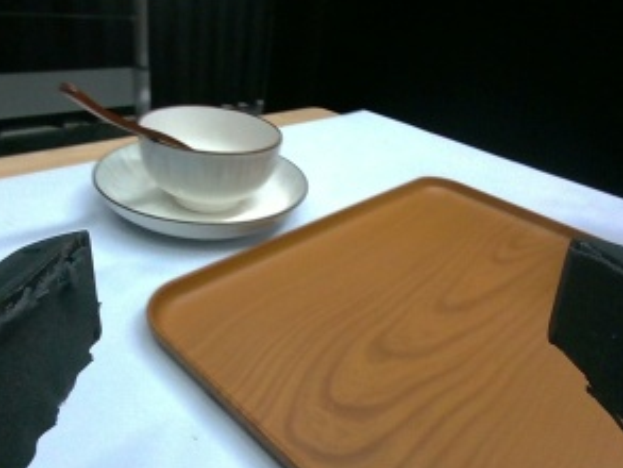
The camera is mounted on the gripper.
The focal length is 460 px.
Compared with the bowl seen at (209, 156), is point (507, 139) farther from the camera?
Yes
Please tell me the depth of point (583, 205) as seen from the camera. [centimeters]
54.6
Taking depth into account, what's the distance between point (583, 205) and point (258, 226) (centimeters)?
40.5
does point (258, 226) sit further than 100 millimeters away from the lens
Yes
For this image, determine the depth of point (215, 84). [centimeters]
251.7
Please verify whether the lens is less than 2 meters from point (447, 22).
Yes
